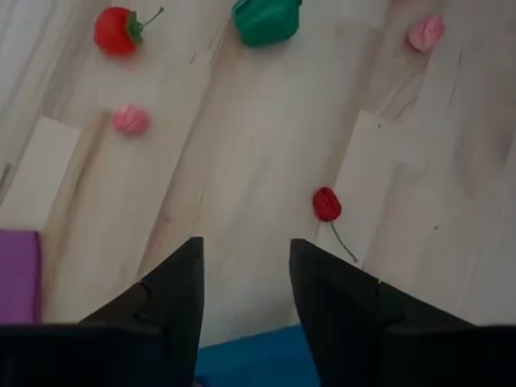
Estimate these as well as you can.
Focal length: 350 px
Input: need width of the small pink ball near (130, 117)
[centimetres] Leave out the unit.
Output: 3.2
